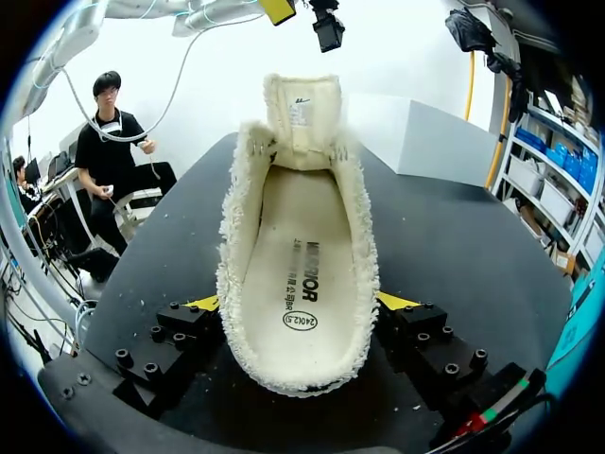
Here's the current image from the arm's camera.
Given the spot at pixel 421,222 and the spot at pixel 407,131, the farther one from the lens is the spot at pixel 407,131.
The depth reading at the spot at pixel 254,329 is 8 cm.
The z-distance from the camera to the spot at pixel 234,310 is 8 cm.
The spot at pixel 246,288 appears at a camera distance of 10 cm.
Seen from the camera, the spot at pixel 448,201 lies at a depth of 26 cm.
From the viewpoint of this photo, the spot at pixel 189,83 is 95 cm away.
